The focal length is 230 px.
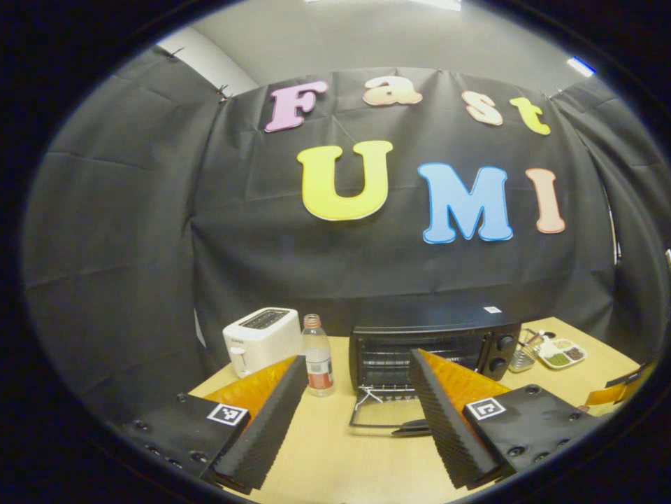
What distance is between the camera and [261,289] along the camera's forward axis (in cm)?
82.3

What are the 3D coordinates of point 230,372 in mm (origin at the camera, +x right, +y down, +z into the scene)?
(-303, 376, 493)

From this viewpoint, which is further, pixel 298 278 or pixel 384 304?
pixel 298 278

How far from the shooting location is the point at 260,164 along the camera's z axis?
2.718 ft

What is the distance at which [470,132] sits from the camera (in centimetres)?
67.2

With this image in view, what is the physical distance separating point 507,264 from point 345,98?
3.366ft

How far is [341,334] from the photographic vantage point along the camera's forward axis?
2.550 feet

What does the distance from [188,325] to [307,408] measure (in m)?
0.67

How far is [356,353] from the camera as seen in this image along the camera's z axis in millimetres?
402

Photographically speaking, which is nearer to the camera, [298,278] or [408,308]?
[408,308]

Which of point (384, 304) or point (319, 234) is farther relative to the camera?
point (319, 234)

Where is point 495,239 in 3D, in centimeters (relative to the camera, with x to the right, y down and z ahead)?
(57.4, -5.8, 66.0)

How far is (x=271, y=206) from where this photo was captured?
804 mm

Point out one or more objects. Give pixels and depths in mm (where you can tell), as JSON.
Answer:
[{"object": "black electric oven", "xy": [433, 347], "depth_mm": 508}, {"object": "wire cutlery holder", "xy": [521, 353]}, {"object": "pale wooden table", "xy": [336, 455]}, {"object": "red label", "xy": [321, 381], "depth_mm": 413}, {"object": "white two-slot toaster", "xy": [261, 339], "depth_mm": 438}]

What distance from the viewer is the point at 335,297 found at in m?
0.77

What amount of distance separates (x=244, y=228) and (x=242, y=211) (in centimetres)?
7.9

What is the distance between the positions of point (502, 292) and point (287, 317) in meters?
0.76

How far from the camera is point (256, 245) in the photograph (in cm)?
81.7
